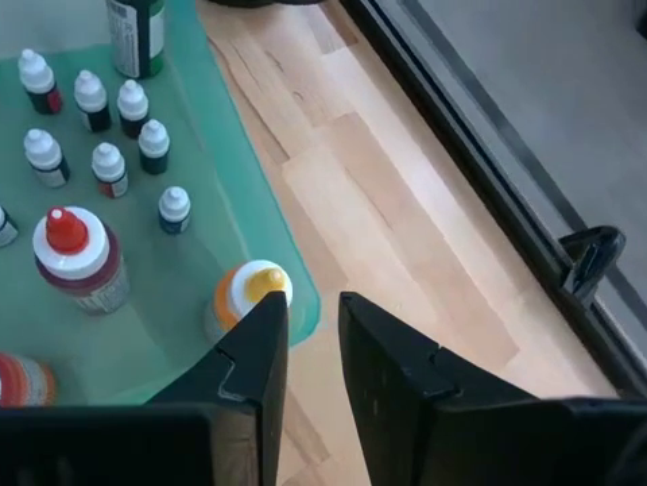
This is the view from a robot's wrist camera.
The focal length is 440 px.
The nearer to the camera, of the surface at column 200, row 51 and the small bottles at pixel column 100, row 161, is the small bottles at pixel column 100, row 161.
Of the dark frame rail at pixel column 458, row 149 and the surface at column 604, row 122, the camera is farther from the surface at column 604, row 122.
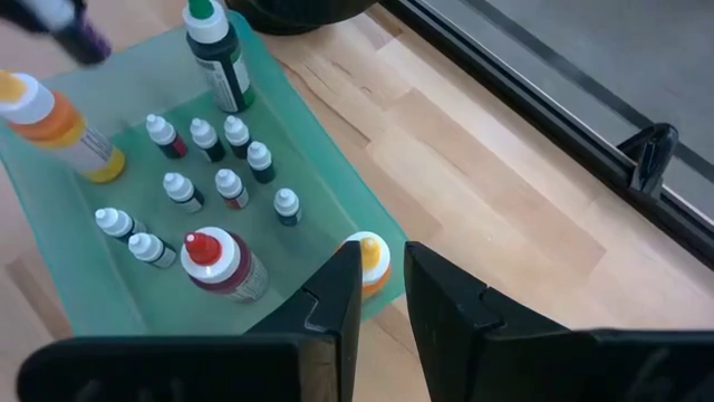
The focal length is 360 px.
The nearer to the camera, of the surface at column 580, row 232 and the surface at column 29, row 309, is the surface at column 29, row 309.
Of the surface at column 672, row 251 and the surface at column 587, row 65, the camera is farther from the surface at column 587, row 65.
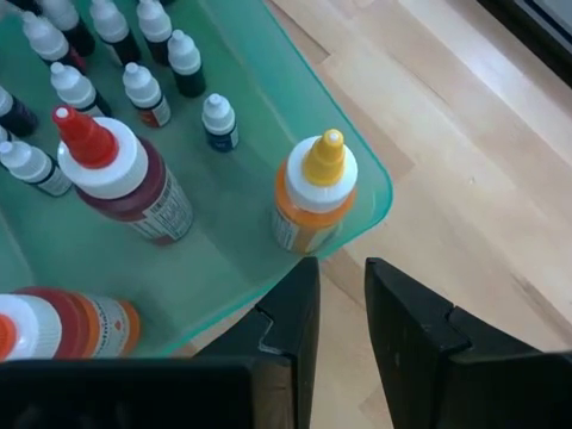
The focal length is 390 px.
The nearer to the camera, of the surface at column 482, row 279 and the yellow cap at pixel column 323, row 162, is the yellow cap at pixel column 323, row 162.
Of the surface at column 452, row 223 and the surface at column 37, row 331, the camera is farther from the surface at column 452, row 223.
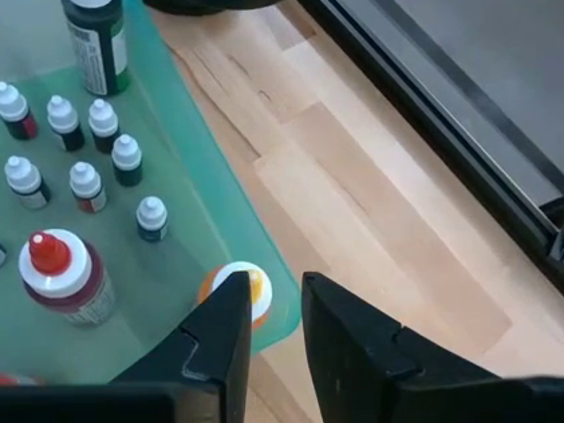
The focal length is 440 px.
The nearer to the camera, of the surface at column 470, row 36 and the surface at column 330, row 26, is the surface at column 330, row 26.
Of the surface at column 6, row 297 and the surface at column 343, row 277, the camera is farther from the surface at column 343, row 277.
